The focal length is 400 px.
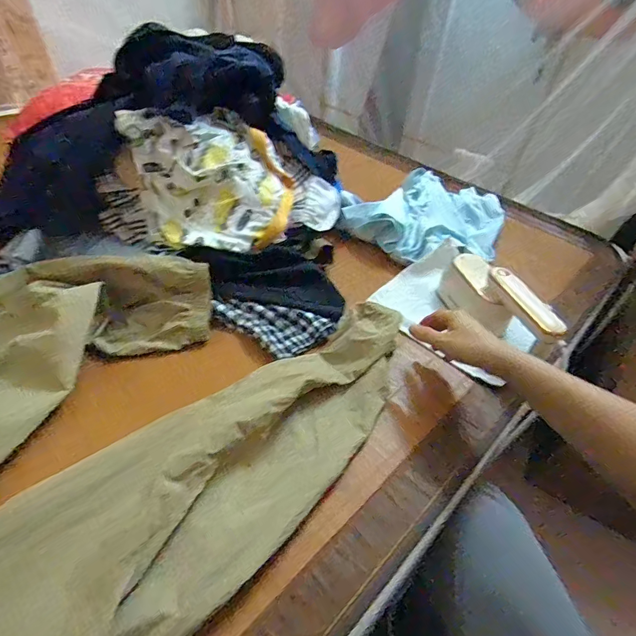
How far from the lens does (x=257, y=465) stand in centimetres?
41.6

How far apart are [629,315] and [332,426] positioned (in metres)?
0.65

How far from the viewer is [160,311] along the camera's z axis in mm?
556

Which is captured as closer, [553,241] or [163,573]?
[163,573]

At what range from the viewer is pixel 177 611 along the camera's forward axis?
30.8 cm

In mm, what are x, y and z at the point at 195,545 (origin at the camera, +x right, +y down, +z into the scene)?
(-106, 196, 347)

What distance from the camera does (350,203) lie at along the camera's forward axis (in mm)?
771

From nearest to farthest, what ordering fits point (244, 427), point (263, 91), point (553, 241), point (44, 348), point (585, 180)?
point (244, 427), point (44, 348), point (263, 91), point (553, 241), point (585, 180)

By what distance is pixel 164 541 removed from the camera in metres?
0.34

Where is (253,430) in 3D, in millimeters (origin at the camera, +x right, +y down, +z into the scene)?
(-66, 116, 413)

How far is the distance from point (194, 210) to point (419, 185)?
0.48 meters

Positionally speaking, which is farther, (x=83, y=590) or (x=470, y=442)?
(x=470, y=442)

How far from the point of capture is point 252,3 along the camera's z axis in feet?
4.54

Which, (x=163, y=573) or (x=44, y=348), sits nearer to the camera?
(x=163, y=573)

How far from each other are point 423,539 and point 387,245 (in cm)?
48.9

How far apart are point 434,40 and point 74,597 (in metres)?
1.68

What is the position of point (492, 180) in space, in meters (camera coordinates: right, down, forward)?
(0.646, -0.511, 1.475)

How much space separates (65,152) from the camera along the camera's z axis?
1.838ft

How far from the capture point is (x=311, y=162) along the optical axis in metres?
0.74

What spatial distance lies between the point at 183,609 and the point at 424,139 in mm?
1684

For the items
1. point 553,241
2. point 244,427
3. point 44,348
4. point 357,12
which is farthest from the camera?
point 357,12

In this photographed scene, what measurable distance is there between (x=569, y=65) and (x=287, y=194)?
2.757ft

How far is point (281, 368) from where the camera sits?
19.03 inches
